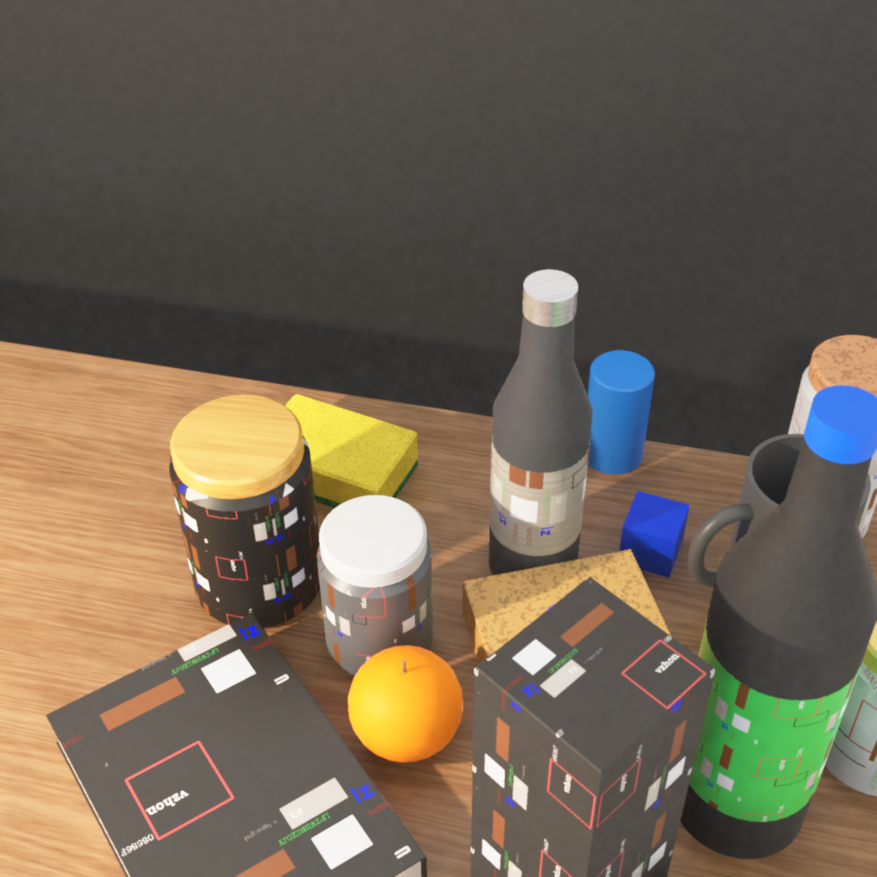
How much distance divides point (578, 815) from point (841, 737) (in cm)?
23.6

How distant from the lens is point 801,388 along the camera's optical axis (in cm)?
81.2

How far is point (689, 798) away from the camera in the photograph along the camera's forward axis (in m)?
0.701

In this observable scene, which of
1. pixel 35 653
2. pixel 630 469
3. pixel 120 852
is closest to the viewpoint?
pixel 120 852

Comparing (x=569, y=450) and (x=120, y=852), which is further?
(x=569, y=450)

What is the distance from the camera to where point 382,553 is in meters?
0.733

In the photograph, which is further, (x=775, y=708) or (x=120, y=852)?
(x=120, y=852)

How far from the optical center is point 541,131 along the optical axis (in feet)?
3.807

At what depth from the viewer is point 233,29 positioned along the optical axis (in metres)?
1.163

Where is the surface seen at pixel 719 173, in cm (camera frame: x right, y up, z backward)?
(25.2, 23.8, -114.7)

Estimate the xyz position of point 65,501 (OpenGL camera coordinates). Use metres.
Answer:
(-0.266, -0.045, -0.909)

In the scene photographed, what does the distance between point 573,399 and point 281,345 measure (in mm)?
722

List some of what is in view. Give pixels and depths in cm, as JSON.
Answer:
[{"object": "cylinder", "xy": [619, 410], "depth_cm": 88.0}, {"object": "block", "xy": [654, 532], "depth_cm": 83.5}]

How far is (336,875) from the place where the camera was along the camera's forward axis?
2.198ft

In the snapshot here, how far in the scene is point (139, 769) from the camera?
2.352ft

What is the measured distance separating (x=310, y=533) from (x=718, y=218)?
574mm

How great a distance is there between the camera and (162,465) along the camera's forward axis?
0.935m

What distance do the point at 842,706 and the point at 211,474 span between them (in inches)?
14.33
